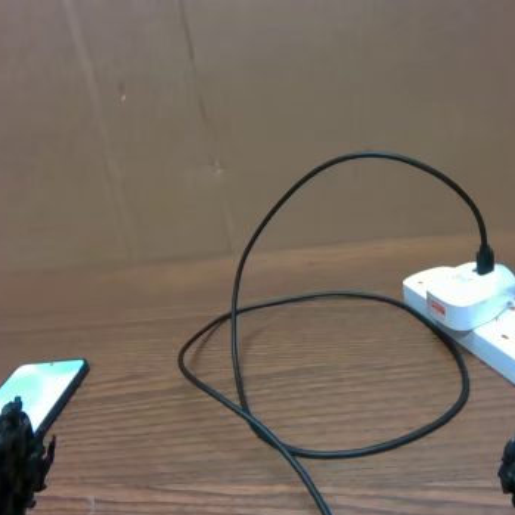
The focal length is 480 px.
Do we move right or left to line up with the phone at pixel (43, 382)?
left

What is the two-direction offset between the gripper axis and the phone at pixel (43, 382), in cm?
22.4 centimeters left; 20.9 centimeters down

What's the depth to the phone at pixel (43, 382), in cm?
about 43.6 centimeters

